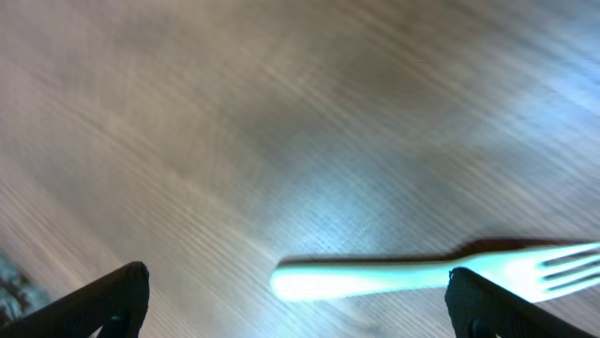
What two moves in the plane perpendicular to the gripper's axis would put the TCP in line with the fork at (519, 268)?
Right: 0.099 metres; down: 0.027 metres.
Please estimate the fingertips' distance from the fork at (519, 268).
0.108 metres.
